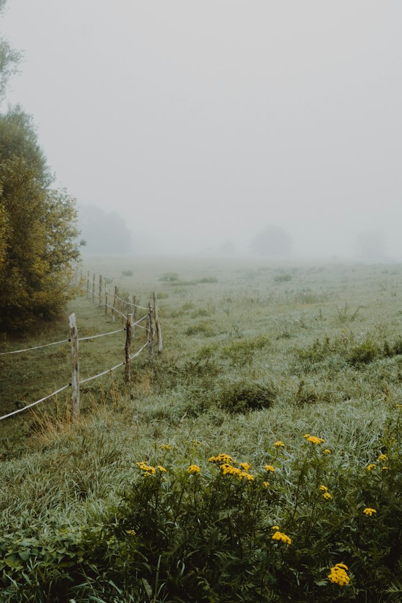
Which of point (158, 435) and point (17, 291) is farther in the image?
point (17, 291)

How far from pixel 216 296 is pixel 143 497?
78.3 feet

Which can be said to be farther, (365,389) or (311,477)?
(365,389)

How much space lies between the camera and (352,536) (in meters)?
2.98

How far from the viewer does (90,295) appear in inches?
1267

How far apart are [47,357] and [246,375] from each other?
27.8 ft

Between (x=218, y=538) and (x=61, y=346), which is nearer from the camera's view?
(x=218, y=538)

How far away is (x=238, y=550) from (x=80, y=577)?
1.44 m

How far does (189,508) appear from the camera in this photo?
3.07 m

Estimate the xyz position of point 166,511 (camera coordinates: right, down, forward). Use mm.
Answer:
(-220, 1444, 3141)

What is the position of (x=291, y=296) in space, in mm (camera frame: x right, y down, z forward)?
(5411, -400, 23963)

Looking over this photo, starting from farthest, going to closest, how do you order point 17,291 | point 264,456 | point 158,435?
1. point 17,291
2. point 158,435
3. point 264,456

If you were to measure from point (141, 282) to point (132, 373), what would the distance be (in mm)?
30282

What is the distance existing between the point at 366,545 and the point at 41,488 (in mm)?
3584

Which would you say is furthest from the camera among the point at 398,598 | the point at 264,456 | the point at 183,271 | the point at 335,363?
the point at 183,271

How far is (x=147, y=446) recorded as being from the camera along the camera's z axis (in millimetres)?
6139

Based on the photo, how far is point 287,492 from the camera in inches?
160

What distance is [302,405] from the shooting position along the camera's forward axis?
23.2 feet

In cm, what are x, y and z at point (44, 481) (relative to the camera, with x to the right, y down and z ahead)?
(-176, 202, 525)

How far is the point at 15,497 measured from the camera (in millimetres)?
4879

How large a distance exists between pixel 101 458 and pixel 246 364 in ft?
16.2

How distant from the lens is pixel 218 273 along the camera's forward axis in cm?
5209

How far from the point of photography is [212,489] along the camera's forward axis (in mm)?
3188
